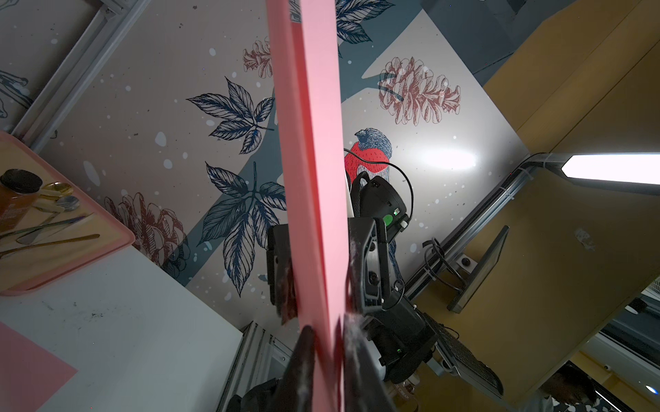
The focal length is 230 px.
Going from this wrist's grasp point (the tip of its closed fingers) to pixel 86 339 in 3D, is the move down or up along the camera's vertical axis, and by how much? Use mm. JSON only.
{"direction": "down", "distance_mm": 169}

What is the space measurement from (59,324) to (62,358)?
0.056 metres

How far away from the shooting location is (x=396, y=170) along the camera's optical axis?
668mm

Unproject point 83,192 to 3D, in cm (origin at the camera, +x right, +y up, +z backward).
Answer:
(-60.9, 2.1, -57.4)

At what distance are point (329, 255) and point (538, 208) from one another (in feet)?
3.225

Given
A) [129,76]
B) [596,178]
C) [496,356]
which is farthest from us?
[496,356]

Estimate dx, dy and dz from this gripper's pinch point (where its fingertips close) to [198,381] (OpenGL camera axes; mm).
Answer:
(-266, -296, -378)

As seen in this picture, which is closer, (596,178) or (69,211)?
(596,178)

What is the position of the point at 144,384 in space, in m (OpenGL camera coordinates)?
(-0.321, -0.300, -0.404)

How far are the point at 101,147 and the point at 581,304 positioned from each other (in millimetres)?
1605

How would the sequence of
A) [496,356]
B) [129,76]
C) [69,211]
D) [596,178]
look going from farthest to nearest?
[496,356], [129,76], [69,211], [596,178]

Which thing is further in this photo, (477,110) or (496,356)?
(496,356)

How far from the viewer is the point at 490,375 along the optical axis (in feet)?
2.386

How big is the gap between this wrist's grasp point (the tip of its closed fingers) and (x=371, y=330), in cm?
34.3

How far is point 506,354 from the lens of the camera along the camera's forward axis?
33.93 inches

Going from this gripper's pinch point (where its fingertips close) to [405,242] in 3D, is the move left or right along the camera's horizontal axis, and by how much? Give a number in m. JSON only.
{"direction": "right", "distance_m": 0.235}

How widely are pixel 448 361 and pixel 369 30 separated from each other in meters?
0.785

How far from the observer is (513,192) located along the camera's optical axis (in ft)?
2.195

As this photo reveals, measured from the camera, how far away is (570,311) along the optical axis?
2.774ft

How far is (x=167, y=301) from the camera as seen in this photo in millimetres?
551

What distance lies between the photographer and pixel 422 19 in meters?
0.601

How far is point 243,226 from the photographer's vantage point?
666 mm

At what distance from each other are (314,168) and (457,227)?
74.4cm

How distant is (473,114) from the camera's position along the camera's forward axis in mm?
654

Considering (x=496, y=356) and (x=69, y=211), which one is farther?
(x=496, y=356)

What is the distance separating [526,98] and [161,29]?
4.166ft

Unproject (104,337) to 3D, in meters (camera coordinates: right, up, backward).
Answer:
(-0.397, -0.227, -0.410)
